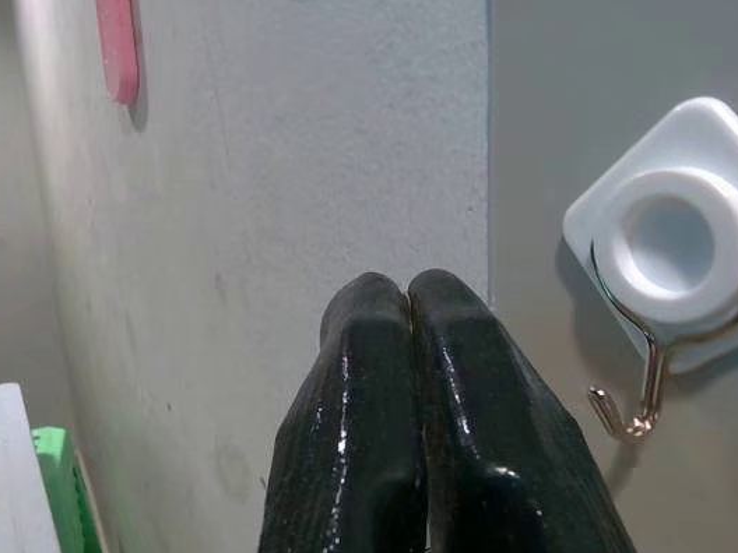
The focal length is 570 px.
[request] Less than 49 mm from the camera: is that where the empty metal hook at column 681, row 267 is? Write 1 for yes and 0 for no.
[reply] 0
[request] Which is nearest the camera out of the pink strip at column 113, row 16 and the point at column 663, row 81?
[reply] point at column 663, row 81
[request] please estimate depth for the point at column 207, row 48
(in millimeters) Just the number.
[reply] 325
